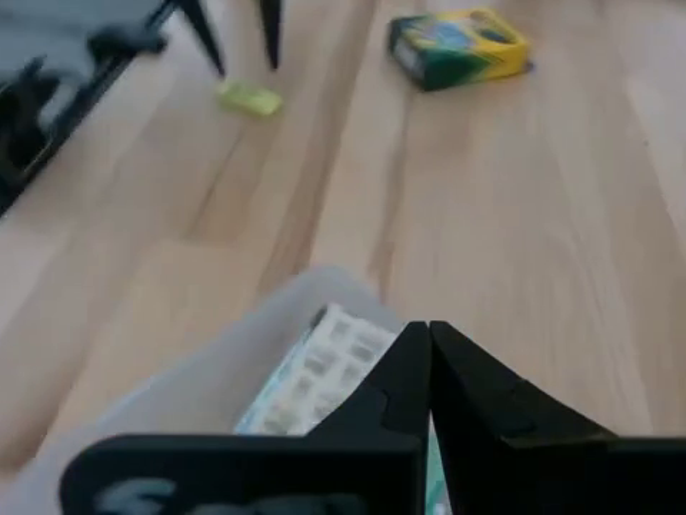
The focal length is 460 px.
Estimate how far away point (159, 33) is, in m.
0.38
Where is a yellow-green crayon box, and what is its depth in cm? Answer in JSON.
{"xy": [453, 47], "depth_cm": 36.8}
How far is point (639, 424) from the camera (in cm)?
22.6
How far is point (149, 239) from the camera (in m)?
0.27
